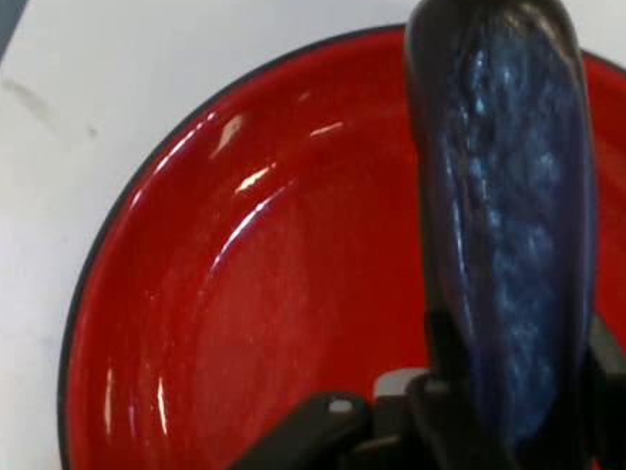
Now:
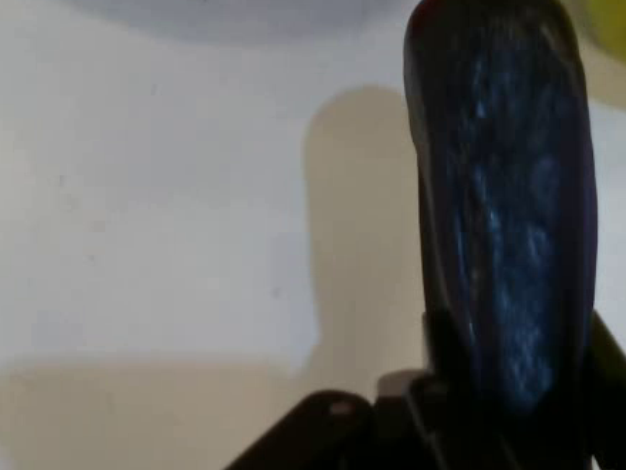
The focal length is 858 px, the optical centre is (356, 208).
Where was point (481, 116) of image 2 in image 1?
moved
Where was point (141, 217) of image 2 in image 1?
out of view
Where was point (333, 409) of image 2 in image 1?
on the gripper
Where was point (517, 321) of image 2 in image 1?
moved
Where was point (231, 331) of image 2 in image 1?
out of view
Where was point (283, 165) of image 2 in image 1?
out of view
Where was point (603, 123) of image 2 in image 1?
out of view
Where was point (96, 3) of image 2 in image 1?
out of view
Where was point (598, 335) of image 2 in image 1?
on the gripper
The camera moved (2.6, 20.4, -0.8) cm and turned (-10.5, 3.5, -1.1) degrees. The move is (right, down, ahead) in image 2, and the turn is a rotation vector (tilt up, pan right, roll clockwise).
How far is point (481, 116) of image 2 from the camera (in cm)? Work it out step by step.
Match in image 1: it moved, so can't triangulate
Depth by eye ~ 15.6 cm
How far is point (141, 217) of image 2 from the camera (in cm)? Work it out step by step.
Match in image 1: out of view, so can't triangulate
Depth by eye ~ 28.8 cm
